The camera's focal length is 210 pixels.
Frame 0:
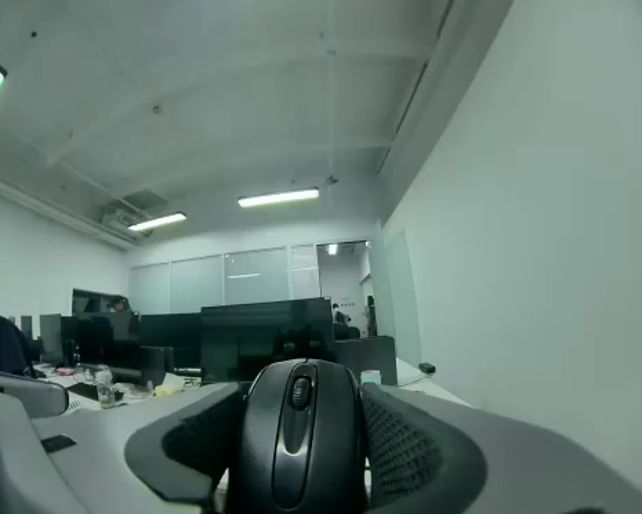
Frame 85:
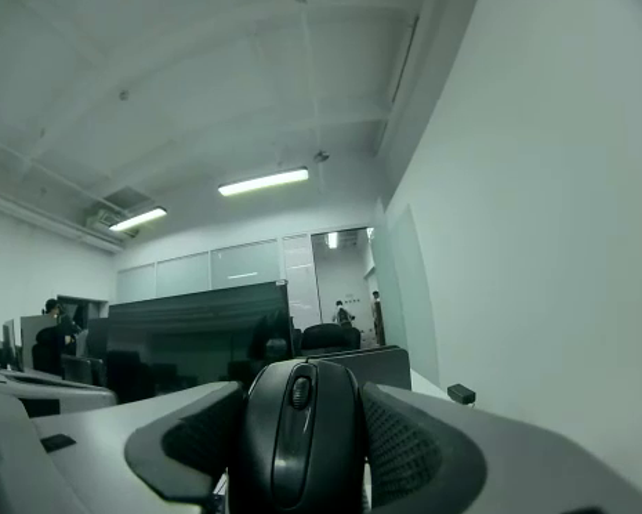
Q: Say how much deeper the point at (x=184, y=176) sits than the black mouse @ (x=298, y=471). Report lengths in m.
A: 3.41
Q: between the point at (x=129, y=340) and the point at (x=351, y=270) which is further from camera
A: point at (x=351, y=270)
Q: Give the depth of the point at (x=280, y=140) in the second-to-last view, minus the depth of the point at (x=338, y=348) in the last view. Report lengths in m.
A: 1.89
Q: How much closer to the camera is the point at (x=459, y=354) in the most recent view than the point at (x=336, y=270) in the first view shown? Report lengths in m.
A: 2.54
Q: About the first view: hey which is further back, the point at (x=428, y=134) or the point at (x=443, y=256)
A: point at (x=428, y=134)
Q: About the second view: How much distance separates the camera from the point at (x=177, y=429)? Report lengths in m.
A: 0.05
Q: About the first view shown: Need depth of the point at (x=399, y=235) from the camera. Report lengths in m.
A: 3.26
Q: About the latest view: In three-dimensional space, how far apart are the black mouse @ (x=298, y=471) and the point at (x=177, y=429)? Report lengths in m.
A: 0.06
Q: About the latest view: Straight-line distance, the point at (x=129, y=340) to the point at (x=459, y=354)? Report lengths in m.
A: 2.34
